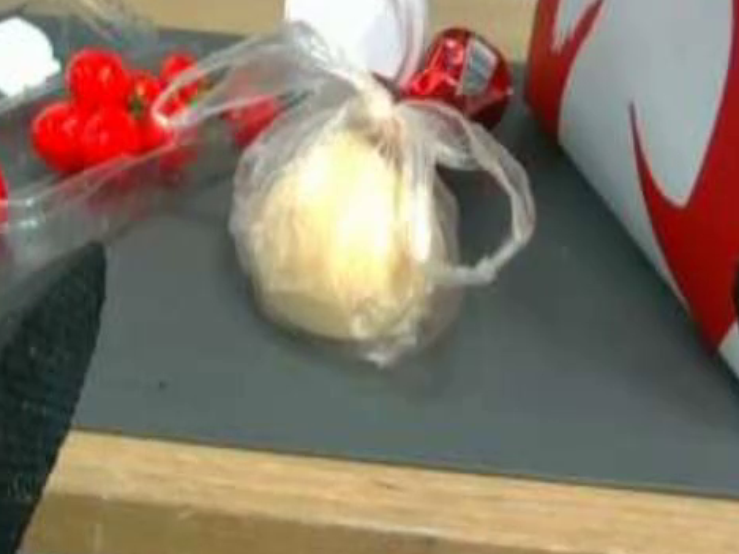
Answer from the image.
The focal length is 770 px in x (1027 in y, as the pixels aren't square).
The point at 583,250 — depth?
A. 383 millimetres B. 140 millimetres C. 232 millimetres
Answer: A.
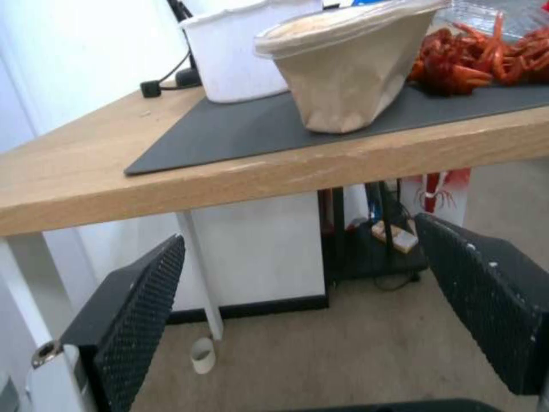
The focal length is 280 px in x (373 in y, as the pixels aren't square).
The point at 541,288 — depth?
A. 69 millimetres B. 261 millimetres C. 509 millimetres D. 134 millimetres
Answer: A.
